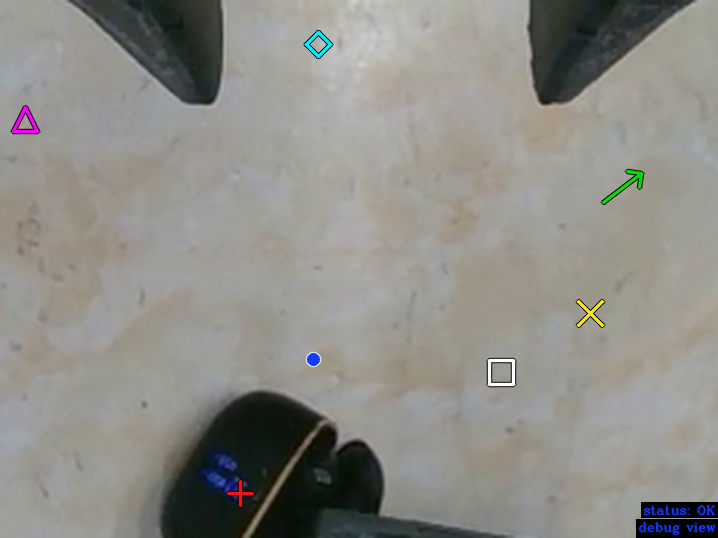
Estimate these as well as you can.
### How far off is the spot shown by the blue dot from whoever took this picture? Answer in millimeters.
About 346 mm.

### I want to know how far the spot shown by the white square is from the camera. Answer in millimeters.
About 381 mm.

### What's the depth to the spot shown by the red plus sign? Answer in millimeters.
About 309 mm.

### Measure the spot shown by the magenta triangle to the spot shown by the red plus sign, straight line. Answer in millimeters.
About 112 mm.

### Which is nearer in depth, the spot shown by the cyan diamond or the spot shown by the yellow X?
The spot shown by the cyan diamond.

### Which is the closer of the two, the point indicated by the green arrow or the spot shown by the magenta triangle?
The spot shown by the magenta triangle.

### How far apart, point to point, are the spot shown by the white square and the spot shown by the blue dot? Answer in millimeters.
About 70 mm.

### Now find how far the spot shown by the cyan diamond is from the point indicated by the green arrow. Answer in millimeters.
About 132 mm.

